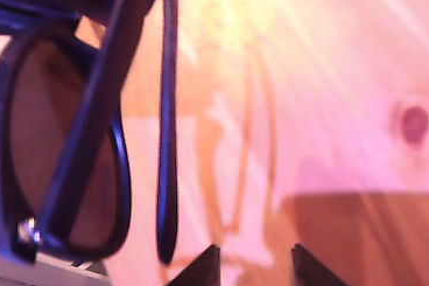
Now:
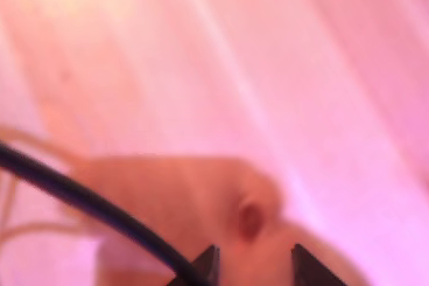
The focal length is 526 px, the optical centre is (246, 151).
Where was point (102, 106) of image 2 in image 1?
[253, 44]
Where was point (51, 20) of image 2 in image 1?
out of view
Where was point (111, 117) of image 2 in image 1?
[262, 51]
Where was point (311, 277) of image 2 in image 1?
on the gripper
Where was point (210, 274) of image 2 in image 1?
on the gripper
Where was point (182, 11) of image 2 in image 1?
out of view
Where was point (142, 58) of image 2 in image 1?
out of view
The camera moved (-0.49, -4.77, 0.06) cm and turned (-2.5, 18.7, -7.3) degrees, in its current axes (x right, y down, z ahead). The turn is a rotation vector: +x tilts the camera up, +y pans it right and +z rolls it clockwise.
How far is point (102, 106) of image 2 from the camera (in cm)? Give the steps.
Same point in image 1: (253, 44)
Lens distortion: small
Without the rotation = (253, 44) rotated by (2.5, -18.7, 7.3) degrees = (92, 5)
Parallax in y = 5 - 106 = -101 px
Pixels from centre = 5 - 151 = -146 px
Depth = (focal length · move down - pixels from centre · move ahead) / parallax = (526 · (-4.77) - (-146) · 0.06) / (-101) = (-2509.02 - (-8.76)) / (-101) = -2500.26 / (-101) = 24.8 cm
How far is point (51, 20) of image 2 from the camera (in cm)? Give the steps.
Same point in image 1: out of view, so can't triangulate
Depth ≈ 25.8 cm
